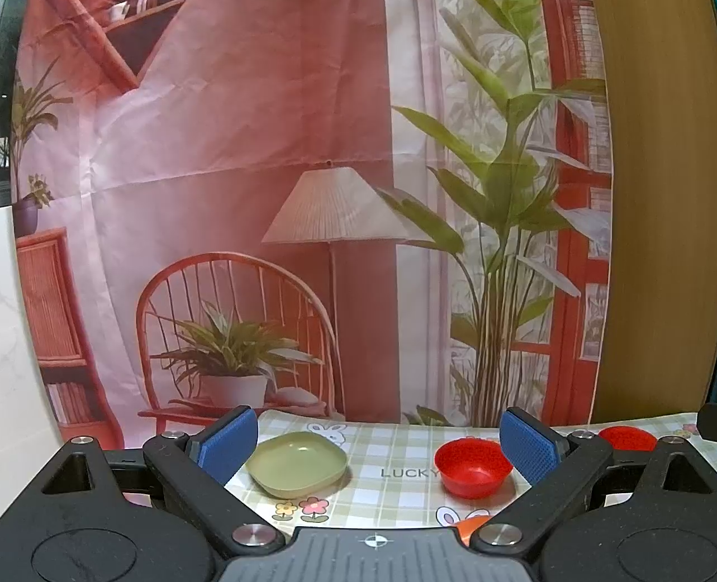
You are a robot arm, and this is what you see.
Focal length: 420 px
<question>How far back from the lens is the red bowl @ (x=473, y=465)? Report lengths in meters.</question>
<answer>I'd estimate 0.589 m.</answer>
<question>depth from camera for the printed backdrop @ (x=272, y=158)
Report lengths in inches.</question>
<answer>The printed backdrop @ (x=272, y=158) sits about 25.6 in away.</answer>
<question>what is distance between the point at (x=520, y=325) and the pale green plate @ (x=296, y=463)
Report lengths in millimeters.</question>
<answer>They're about 450 mm apart.</answer>
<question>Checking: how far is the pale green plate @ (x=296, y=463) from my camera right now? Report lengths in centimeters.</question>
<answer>Around 62.8 cm.</answer>
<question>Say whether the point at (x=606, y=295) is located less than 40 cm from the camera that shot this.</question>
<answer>no</answer>
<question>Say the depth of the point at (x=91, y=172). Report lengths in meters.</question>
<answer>Approximately 0.673 m.</answer>
